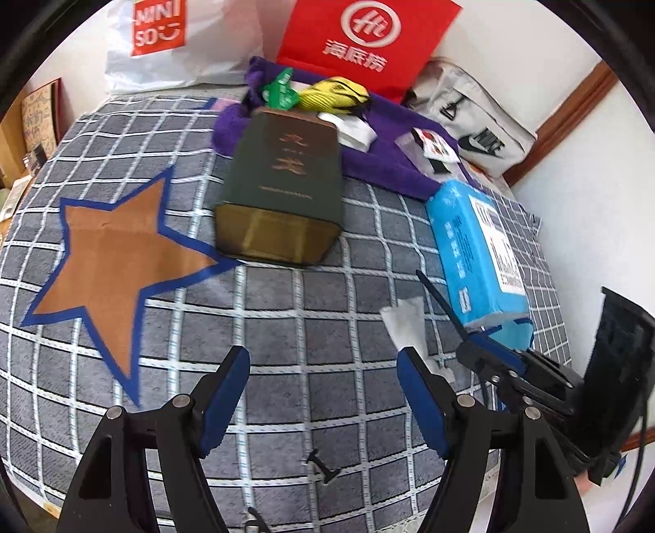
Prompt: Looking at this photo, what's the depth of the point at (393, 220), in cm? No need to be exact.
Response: Roughly 25 centimetres

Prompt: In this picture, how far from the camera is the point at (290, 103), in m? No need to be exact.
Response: Roughly 0.21 metres

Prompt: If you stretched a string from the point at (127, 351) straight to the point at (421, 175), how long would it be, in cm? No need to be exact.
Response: Roughly 32 centimetres

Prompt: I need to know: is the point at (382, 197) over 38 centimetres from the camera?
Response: No

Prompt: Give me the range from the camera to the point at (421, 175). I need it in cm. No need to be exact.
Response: Roughly 25 centimetres

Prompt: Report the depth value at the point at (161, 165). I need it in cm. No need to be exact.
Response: Roughly 18 centimetres

